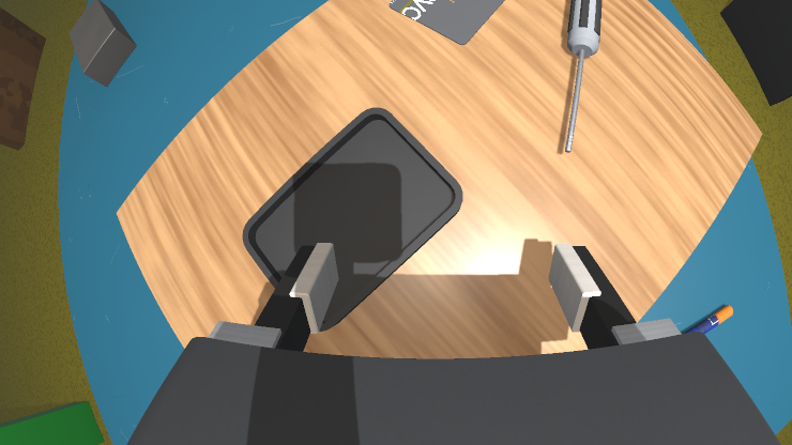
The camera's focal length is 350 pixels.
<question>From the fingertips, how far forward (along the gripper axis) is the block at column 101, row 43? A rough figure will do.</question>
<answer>8 centimetres</answer>
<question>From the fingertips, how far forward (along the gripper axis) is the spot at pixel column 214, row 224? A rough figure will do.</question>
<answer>4 centimetres</answer>
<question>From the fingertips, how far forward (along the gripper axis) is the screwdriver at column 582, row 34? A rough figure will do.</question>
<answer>7 centimetres</answer>
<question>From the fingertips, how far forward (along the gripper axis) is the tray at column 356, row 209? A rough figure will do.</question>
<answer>4 centimetres</answer>
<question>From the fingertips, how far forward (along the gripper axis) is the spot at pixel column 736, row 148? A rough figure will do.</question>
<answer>6 centimetres</answer>
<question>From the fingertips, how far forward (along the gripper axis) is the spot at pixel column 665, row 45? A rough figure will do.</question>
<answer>9 centimetres</answer>
